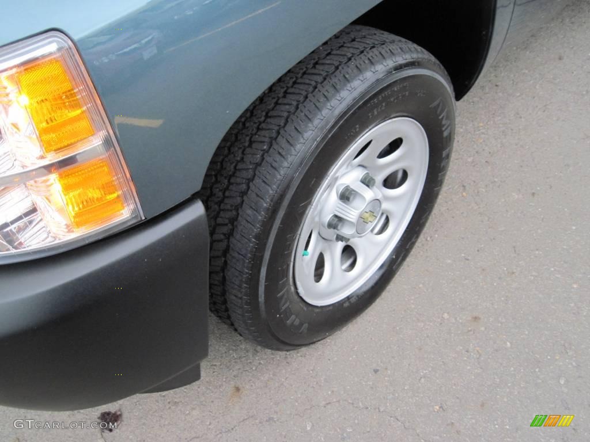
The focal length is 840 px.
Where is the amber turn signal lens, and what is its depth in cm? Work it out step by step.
Location: (53, 104)
Edge pixels: (34, 63), (71, 144)
Apparent size = √((71 − 34)² + (144 − 63)²) = 89 px
Actual size ≈ 14.5 cm
Depth = focal length × actual size ÷ apparent size = 840 × 14.5 ÷ 89 = 136.9 cm
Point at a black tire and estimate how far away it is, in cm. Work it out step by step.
Location: (298, 167)
Edge pixels: (229, 322), (392, 37)
Apparent size = √((392 − 229)² + (322 − 37)²) = 328 px
Actual size ≈ 66.0 cm
Depth = focal length × actual size ÷ apparent size = 840 × 66.0 ÷ 328 = 169.0 cm
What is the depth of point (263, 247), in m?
1.654
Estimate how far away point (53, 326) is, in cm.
145.2
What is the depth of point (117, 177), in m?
1.431
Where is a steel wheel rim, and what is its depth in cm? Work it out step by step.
Location: (360, 211)
Edge pixels: (307, 301), (413, 121)
Apparent size = √((413 − 307)² + (301 − 121)²) = 209 px
Actual size ≈ 48.4 cm
Depth = focal length × actual size ÷ apparent size = 840 × 48.4 ÷ 209 = 194.5 cm
